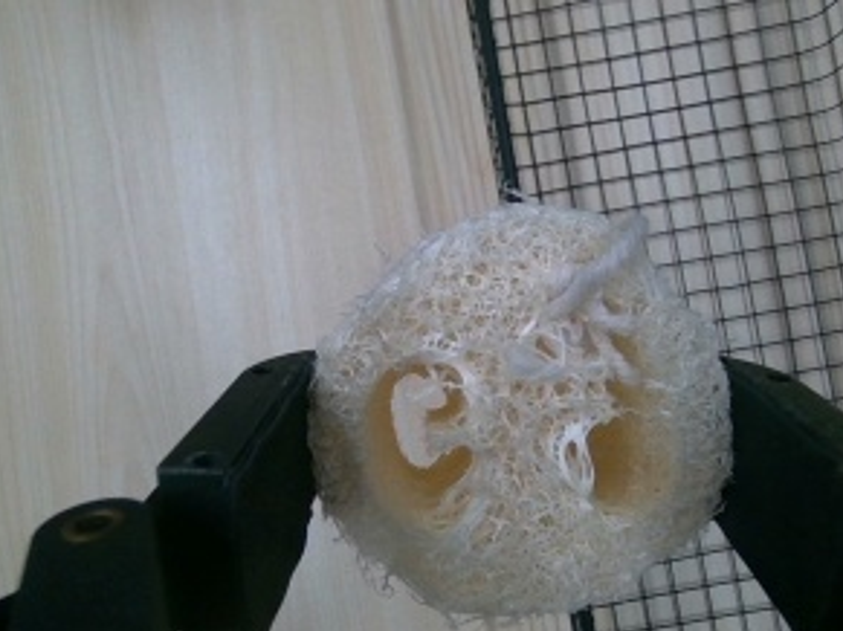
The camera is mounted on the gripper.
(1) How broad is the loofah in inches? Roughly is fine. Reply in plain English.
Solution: Somewhere near 2 inches.
